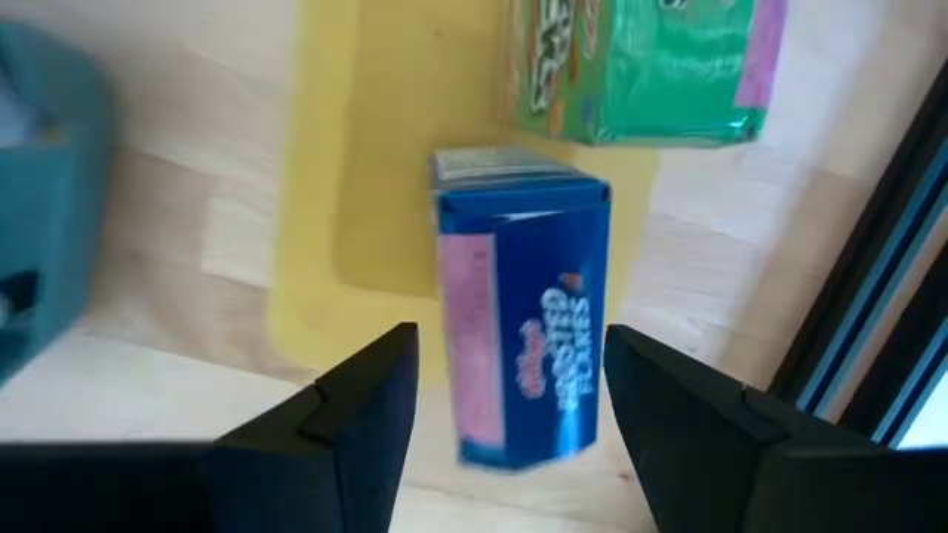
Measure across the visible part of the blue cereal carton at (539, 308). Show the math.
True size ≈ 3.6 cm
Endpoints: (443, 308), (603, 308)
Size in the image = 603 − 443 = 160 px
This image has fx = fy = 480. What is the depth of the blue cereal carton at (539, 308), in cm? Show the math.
Distance = focal length × true size / size in the image = 480 × 3.6 / 160 = 10.8 cm
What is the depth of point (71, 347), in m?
0.235
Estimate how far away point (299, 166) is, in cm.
22.0
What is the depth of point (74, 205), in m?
0.189
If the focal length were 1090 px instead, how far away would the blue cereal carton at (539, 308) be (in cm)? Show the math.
Distance = focal length × true size / size in the image = 1090 × 3.6 / 160 = 24.5 cm
